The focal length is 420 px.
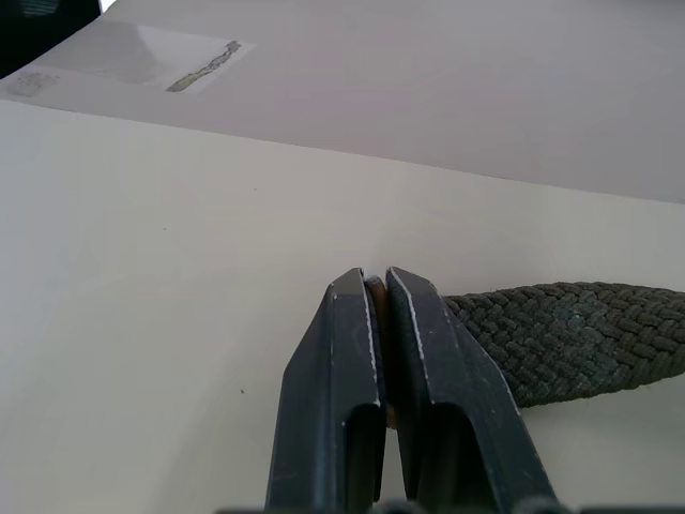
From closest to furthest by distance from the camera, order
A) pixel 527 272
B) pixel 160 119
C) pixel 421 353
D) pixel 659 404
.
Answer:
pixel 421 353 → pixel 659 404 → pixel 527 272 → pixel 160 119

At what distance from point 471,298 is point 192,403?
0.076m

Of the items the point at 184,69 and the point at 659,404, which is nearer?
the point at 659,404

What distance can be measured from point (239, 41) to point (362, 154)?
13.4cm

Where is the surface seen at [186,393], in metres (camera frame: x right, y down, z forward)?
(-0.040, 0.036, 0.108)

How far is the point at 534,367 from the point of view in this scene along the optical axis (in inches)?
3.72

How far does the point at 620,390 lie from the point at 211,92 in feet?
0.675

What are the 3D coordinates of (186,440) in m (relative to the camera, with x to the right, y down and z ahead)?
(-0.037, 0.045, 0.101)

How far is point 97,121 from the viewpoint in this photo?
193mm

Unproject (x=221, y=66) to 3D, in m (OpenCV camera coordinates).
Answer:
(-0.065, -0.102, 0.227)

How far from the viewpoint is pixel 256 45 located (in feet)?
0.797

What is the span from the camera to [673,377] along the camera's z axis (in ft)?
0.328

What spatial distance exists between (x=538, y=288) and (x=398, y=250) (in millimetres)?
43

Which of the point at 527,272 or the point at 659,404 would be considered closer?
the point at 659,404

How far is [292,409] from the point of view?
0.204 ft

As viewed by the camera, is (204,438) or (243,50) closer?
(204,438)

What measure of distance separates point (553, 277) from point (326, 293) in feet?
0.251

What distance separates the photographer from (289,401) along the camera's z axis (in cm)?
6.3

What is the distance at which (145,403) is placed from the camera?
0.107m

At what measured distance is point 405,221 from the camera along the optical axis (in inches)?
5.68

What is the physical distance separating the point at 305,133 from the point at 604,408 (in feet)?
0.475

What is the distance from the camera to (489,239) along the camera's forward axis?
0.449 ft

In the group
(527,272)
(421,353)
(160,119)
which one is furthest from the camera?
(160,119)
